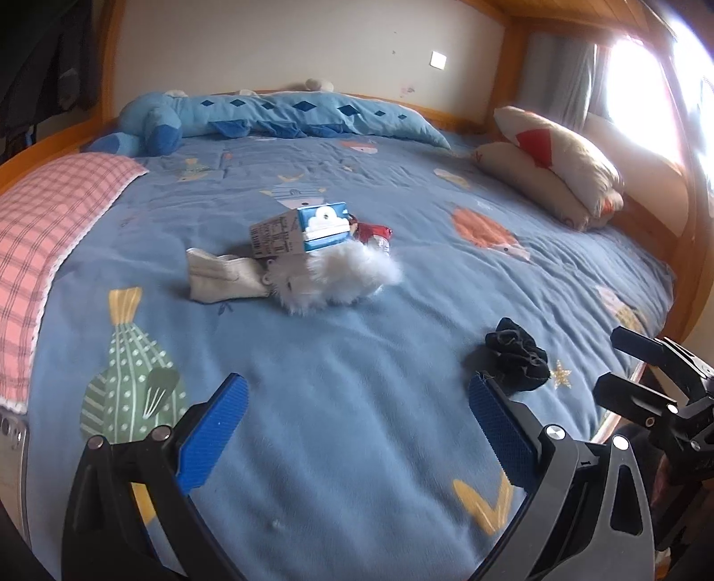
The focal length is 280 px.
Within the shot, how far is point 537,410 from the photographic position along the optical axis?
19.4 centimetres

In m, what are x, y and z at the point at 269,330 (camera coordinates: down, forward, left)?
(0.026, 0.217, 0.073)

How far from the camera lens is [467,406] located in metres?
0.189

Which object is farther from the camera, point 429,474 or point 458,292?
point 458,292

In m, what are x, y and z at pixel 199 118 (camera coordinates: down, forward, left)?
(-0.631, 0.688, 0.558)

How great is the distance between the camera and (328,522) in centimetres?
11.8

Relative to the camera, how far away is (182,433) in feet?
0.214

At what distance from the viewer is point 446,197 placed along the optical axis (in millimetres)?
555

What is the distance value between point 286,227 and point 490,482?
257 millimetres

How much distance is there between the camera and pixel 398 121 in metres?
0.968

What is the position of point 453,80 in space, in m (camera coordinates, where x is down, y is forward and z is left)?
(-1.187, 1.074, -0.518)

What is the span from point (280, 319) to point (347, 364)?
70 mm

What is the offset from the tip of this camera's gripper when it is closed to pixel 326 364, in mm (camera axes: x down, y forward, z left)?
(15, 73, 24)

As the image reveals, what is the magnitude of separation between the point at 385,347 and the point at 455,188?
23.29 inches

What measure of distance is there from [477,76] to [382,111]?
0.796m

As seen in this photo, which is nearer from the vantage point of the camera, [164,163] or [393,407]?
[393,407]

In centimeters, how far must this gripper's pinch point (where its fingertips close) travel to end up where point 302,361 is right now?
8.4

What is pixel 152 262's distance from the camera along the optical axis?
0.248 metres

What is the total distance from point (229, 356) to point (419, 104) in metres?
1.467

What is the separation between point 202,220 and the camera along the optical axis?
13.34 inches

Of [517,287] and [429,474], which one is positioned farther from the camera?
[517,287]

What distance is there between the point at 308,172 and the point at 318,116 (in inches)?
19.09

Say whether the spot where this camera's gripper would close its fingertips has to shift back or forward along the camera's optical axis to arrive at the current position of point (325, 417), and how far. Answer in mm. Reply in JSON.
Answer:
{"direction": "forward", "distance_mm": 41}

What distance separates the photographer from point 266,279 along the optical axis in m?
0.234

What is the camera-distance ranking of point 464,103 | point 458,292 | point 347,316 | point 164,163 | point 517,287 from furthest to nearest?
point 464,103 > point 164,163 > point 517,287 > point 458,292 > point 347,316

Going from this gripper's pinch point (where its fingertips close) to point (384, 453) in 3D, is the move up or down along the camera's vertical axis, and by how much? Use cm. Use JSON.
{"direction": "down", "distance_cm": 6.5}

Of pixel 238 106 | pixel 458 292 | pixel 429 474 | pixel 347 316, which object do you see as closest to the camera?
pixel 429 474
